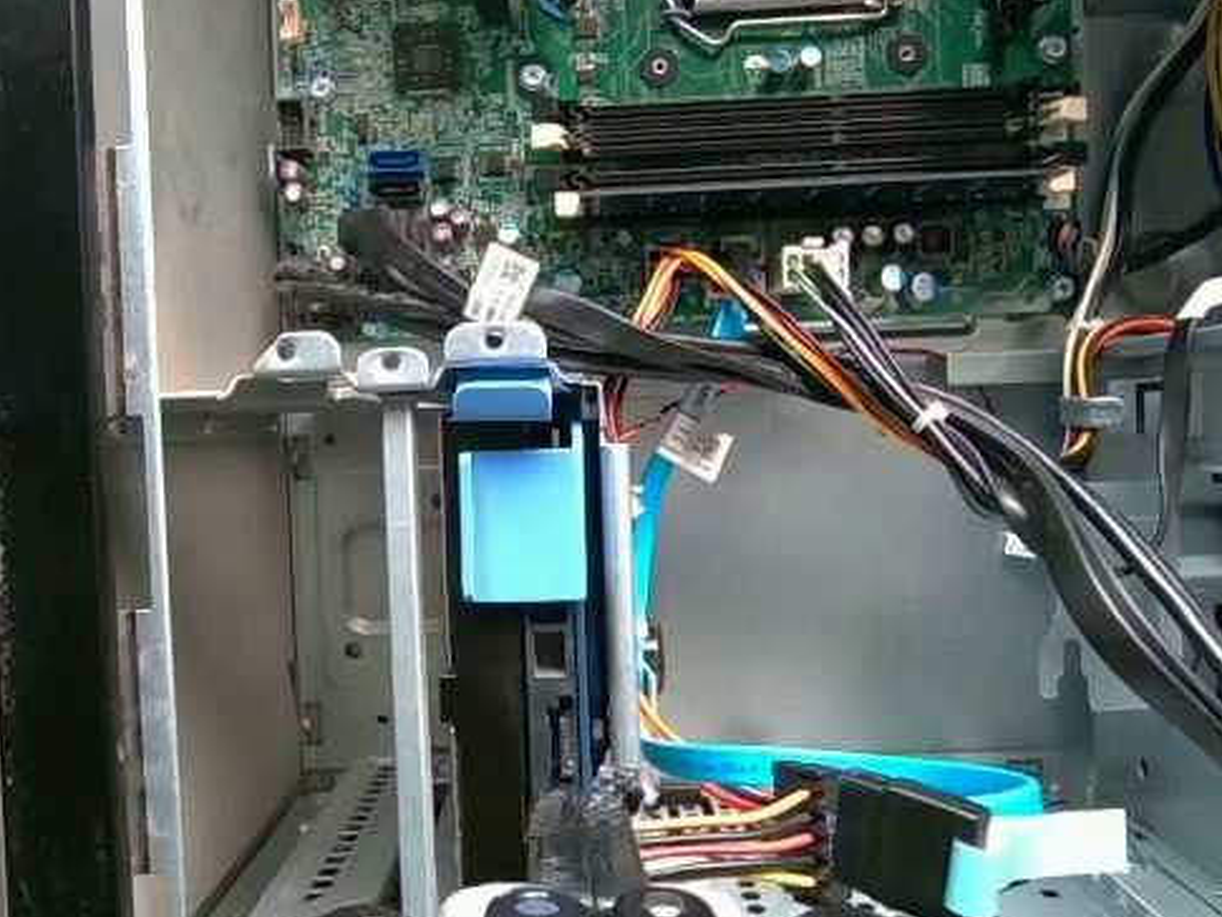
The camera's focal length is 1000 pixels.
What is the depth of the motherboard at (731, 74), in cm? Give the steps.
Physical size ≈ 24.4 cm
Opposite edges: (278, 74), (1074, 74)
Size in pixels = 1074 - 278 = 796 px
Depth = focal length * physical size / size in pixels = 1000 * 24.4 / 796 = 30.7 cm
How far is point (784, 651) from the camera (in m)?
0.33
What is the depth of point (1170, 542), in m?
0.23
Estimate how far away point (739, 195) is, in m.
0.28
